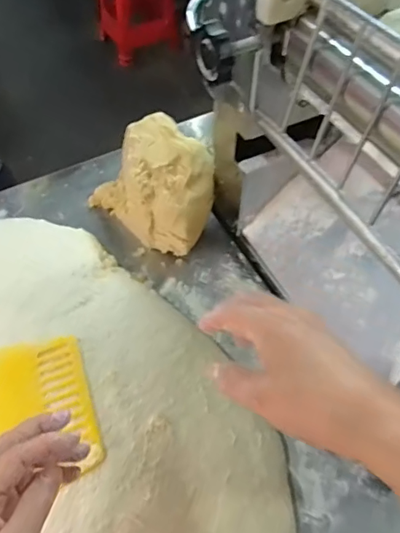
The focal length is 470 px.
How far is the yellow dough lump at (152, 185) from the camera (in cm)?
71.9
